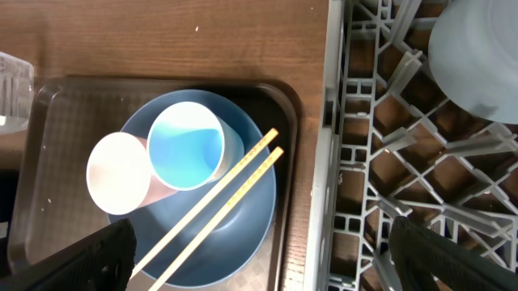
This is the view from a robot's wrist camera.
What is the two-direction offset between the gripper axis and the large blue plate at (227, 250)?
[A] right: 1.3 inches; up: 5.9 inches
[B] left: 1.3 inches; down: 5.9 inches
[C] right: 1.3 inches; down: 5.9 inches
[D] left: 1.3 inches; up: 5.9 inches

[B]

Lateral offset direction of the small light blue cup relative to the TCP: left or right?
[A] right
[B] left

[B]

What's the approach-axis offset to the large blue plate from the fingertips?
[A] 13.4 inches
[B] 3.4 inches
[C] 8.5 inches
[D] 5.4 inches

[D]

